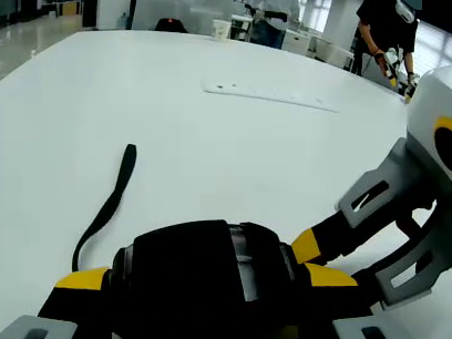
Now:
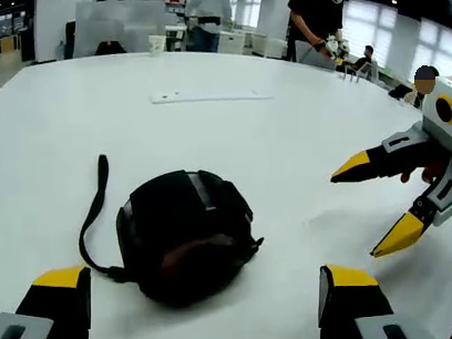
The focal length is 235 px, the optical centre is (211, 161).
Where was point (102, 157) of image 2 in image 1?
[130, 147]
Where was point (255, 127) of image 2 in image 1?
[314, 143]
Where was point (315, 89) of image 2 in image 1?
[378, 109]
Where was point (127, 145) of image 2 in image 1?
[165, 137]
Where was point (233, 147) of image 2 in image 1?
[287, 164]
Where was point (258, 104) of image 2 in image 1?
[320, 116]
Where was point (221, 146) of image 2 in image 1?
[273, 160]
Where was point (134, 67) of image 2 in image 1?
[193, 49]
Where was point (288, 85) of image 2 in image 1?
[352, 100]
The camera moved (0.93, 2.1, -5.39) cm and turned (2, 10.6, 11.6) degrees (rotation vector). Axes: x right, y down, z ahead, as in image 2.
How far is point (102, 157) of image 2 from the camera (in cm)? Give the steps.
Same point in image 1: (130, 147)
Lens distortion: too large to triangulate
Depth ~ 27.8 cm
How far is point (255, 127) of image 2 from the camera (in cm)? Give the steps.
Same point in image 1: (314, 143)
Lens distortion: too large to triangulate
Depth ~ 42.3 cm
